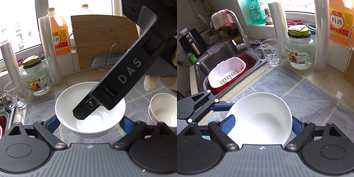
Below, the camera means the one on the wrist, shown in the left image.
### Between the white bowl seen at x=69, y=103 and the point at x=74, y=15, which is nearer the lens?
white bowl seen at x=69, y=103

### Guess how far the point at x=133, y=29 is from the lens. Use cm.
44.5

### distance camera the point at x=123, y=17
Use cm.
41.6

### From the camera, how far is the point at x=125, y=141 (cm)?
6.2

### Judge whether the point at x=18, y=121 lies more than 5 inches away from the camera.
yep

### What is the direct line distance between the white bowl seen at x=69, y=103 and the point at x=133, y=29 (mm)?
517

